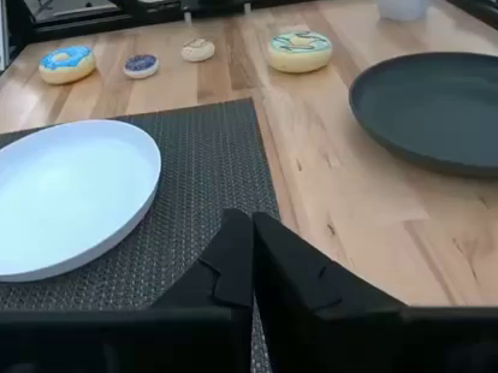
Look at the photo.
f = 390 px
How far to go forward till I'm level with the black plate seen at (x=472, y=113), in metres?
0.267 metres

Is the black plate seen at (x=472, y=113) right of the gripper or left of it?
right

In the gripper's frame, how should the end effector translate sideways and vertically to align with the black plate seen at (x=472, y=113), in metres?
right by 0.234 metres and down by 0.034 metres

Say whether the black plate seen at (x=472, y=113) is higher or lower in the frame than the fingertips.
higher

